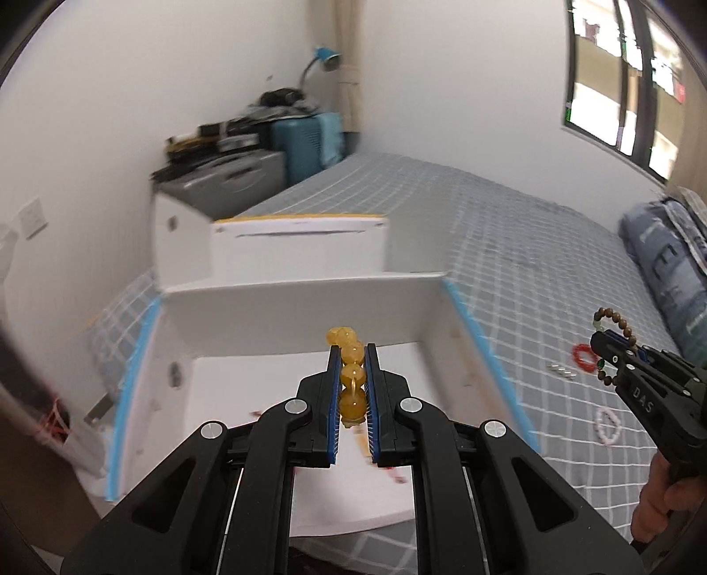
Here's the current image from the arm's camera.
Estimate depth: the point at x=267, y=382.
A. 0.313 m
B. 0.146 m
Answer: A
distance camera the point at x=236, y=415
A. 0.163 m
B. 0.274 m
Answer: B
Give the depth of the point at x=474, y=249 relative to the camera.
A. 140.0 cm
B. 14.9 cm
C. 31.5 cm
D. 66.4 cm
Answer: D
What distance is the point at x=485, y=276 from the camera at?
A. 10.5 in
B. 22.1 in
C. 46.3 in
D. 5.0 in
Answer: B
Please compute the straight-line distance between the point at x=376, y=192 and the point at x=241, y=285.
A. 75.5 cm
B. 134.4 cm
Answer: A
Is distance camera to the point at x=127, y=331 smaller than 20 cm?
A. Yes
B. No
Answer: B
